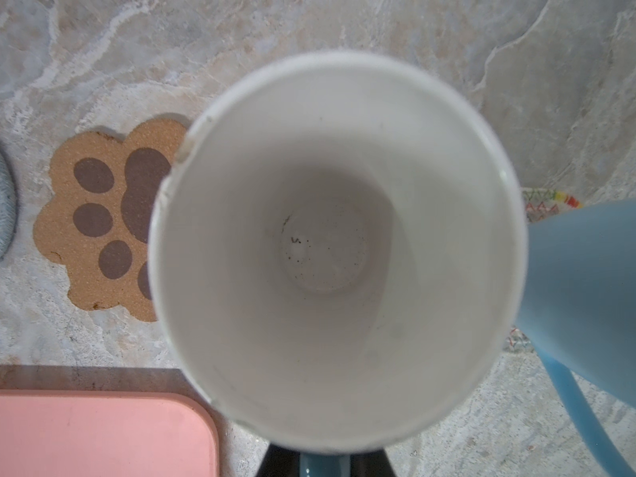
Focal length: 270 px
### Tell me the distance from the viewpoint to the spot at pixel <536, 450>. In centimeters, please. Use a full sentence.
The spot at pixel <536, 450> lies at roughly 18.5 centimeters from the camera.

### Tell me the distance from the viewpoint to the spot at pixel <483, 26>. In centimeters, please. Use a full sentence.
The spot at pixel <483, 26> lies at roughly 17.8 centimeters from the camera.

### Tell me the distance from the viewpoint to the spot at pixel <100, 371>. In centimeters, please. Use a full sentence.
The spot at pixel <100, 371> lies at roughly 18.1 centimeters from the camera.

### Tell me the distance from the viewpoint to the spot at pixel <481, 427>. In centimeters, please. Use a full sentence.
The spot at pixel <481, 427> lies at roughly 18.4 centimeters from the camera.

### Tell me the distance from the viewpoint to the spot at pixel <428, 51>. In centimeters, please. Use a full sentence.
The spot at pixel <428, 51> lies at roughly 17.8 centimeters from the camera.

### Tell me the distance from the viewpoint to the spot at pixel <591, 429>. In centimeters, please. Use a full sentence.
The spot at pixel <591, 429> lies at roughly 12.6 centimeters from the camera.

